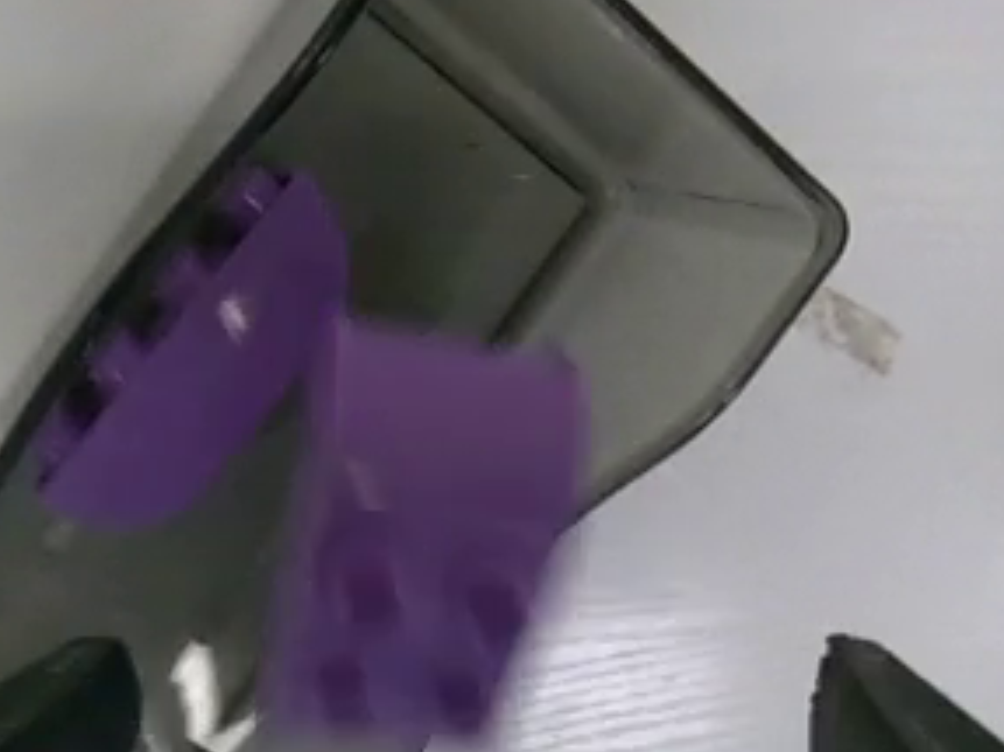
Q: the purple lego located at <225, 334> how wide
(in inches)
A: 1.0 in.
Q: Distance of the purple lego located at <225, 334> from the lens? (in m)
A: 0.203 m.
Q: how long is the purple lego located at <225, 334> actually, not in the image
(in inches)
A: 2.4 in.
